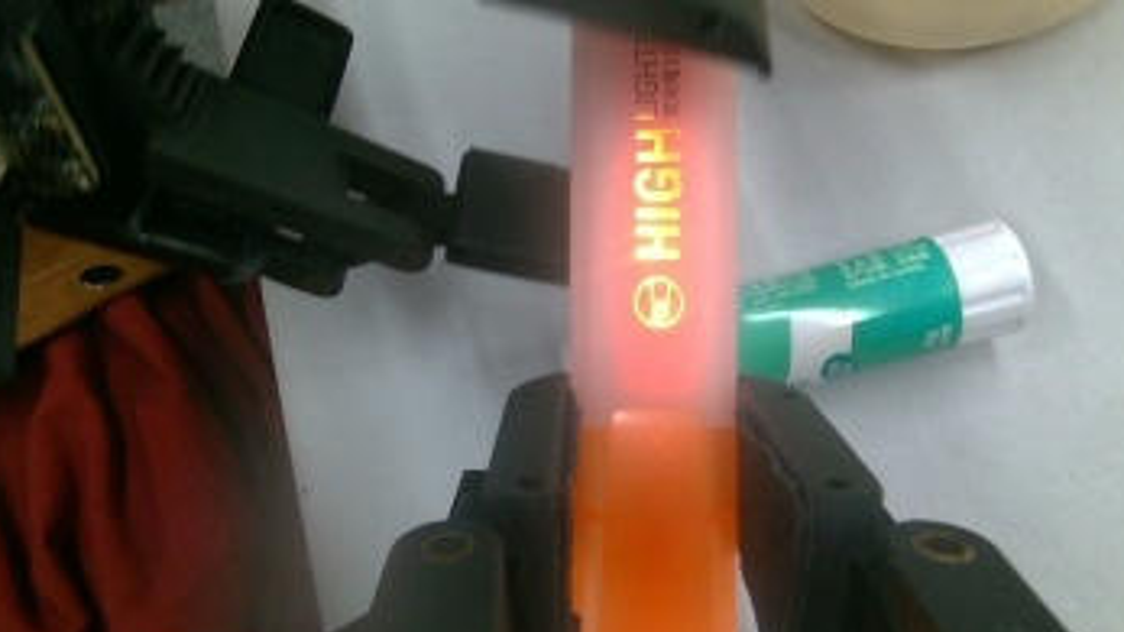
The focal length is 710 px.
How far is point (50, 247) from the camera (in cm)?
26.2
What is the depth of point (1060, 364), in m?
0.16
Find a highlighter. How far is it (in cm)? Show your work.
Pixel: (652, 92)
Edges: (571, 367), (736, 367)
Size in pixels = 736 - 571 = 165 px
Physical size ~ 1.9 cm
Depth = focal length * physical size / size in pixels = 710 * 1.9 / 165 = 8.2 cm
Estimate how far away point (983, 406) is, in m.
0.16
